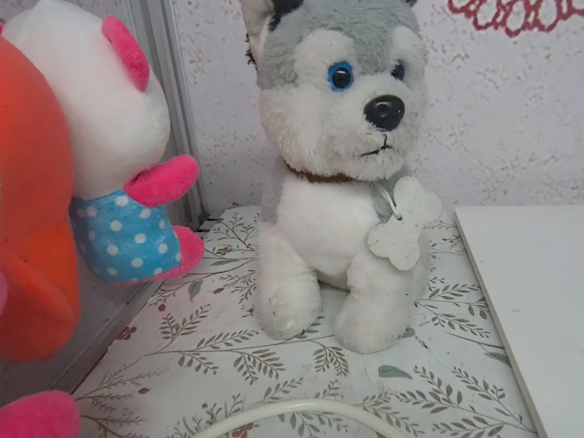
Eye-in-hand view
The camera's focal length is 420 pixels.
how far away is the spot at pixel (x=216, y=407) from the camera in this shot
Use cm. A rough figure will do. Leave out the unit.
26
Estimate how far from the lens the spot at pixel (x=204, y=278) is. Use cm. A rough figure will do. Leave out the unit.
39
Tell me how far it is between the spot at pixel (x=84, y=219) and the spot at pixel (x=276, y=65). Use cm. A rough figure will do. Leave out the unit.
16
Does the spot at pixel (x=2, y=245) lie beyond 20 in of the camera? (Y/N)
N
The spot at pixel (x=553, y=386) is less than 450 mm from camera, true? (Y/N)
Y
